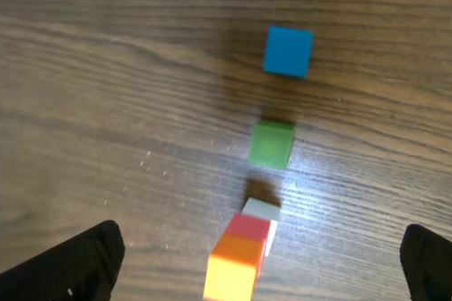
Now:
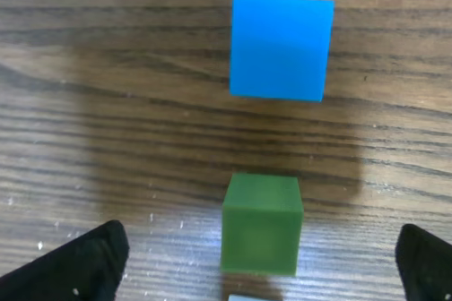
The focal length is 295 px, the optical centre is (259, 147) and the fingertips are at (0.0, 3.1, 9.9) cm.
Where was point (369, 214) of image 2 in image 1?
[335, 153]
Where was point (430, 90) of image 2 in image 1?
[371, 83]
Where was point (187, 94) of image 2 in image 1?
[242, 74]
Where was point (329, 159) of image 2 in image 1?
[313, 116]
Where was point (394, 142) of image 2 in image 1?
[351, 110]
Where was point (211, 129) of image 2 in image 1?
[252, 94]
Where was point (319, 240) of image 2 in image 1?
[305, 167]
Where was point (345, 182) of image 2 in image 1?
[322, 131]
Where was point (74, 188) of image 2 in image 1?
[174, 120]
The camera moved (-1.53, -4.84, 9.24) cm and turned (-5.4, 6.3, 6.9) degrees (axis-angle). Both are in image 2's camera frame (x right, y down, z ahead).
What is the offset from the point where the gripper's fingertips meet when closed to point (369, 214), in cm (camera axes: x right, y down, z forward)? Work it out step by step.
Match in image 1: (335, 153)
Lens distortion: small
Corrected for the turn = (335, 153) rotated by (5.4, -6.3, -6.9) degrees = (300, 118)
Disparity in y = 118 − 214 = -96 px
Pixels from centre = 118 − 147 = -29 px
Depth = (focal length × move down − pixels from centre × move ahead) / disparity = (295 × (-4.84) − (-29) × 9.24) / (-96) = (-1427.8 − (-267.96)) / (-96) = -1159.84 / (-96) = 12.1 cm
Right of the camera = (x − centre x) × depth / focal length = (369 − 259) × 12.1 / 295 = 4.5 cm
Down from the camera = (y − centre y) × depth / focal length = (214 − 147) × 12.1 / 295 = 2.7 cm
From the fingertips = (right, down, depth) − fingertips = (4.5, 2.7, 12.1) − (0.0, 3.1, 9.9) = (4.5, -0.4, 2.2) cm
Between the fingers? no
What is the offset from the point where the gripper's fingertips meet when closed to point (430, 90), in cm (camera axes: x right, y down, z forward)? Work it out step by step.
Match in image 1: (371, 83)
Lens distortion: small
Corrected for the turn = (371, 83) rotated by (5.4, -6.3, -6.9) degrees = (328, 45)
Disparity in x = 328 − 430 = -102 px
Pixels from centre = 328 − 259 = 69 px
Depth = (focal length × move right − pixels from centre × move ahead) / disparity = (295 × (-1.53) − 69 × 9.24) / (-102) = (-451.35 − 637.56) / (-102) = -1088.91 / (-102) = 10.7 cm
Right of the camera = (x − centre x) × depth / focal length = (430 − 259) × 10.7 / 295 = 6.2 cm
Down from the camera = (y − centre y) × depth / focal length = (90 − 147) × 10.7 / 295 = -2.1 cm
From the fingertips = (right, down, depth) − fingertips = (6.2, -2.1, 10.7) − (0.0, 3.1, 9.9) = (6.2, -5.2, 0.8) cm
Between the fingers? no
